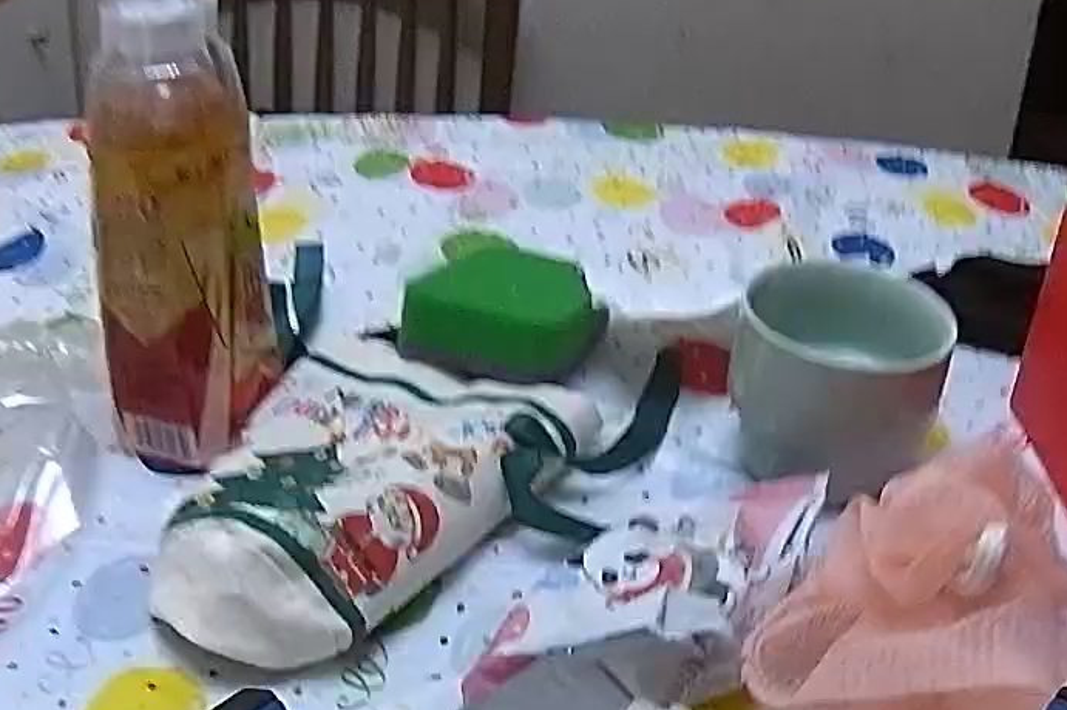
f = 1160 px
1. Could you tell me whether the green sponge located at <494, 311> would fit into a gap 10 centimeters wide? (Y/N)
Y
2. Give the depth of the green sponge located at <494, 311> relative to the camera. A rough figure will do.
About 0.46 meters
